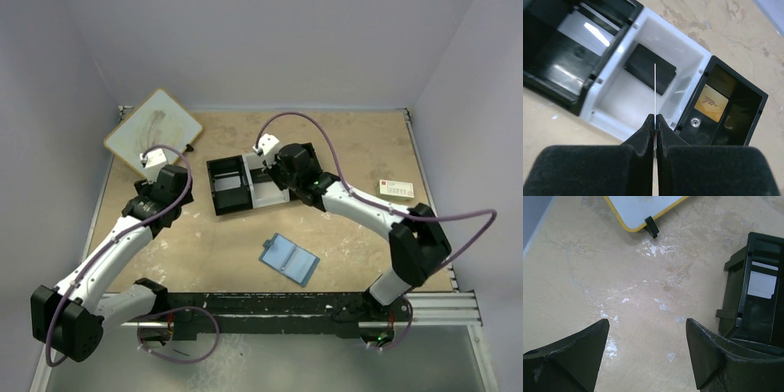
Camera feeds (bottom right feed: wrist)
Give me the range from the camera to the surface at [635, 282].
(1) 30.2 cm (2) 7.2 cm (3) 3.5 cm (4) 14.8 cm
(1) 30.2 cm
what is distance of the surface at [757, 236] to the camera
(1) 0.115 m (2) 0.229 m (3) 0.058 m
(2) 0.229 m
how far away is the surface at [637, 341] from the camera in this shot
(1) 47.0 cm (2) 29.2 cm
(2) 29.2 cm
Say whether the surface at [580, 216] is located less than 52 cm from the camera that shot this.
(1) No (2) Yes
(2) Yes
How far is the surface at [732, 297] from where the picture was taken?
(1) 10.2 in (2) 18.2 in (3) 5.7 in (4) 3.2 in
(1) 10.2 in
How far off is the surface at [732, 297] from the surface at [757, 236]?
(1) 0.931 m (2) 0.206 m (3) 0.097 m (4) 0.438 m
(3) 0.097 m
